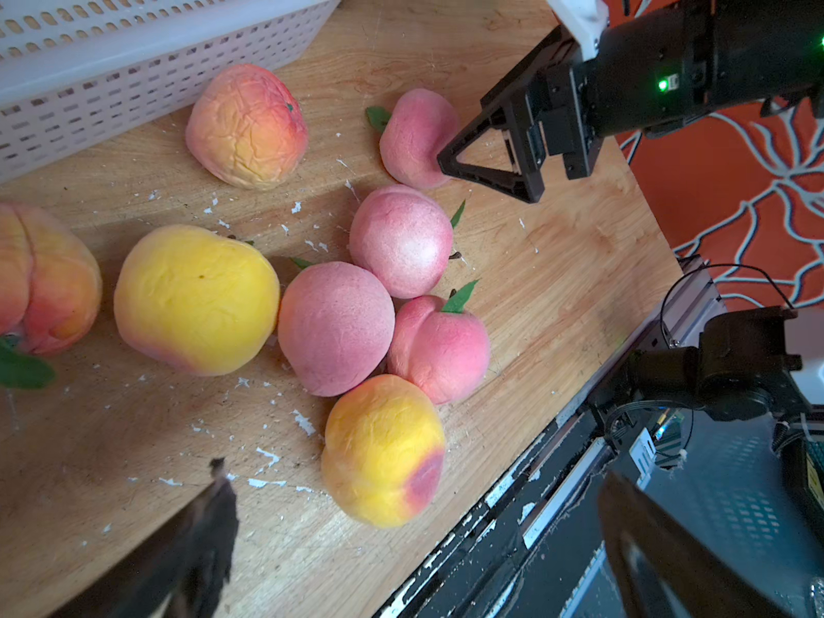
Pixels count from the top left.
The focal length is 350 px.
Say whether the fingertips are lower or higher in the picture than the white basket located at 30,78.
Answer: lower
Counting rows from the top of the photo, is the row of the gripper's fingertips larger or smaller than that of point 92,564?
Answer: smaller
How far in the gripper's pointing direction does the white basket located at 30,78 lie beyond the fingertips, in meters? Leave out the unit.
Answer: 0.085
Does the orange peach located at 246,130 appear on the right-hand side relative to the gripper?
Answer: nope
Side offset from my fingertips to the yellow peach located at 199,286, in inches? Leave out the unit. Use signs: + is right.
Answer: -3.9
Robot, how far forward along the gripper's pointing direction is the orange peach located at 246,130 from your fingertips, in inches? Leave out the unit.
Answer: 6.5
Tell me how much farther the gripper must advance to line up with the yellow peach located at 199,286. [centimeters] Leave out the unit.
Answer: 9.0
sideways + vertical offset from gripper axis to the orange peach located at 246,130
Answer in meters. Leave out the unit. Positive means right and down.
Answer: (-0.094, -0.079)
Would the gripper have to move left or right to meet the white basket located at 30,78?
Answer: left
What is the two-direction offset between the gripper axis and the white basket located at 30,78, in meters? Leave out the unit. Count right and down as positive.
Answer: (-0.138, -0.098)
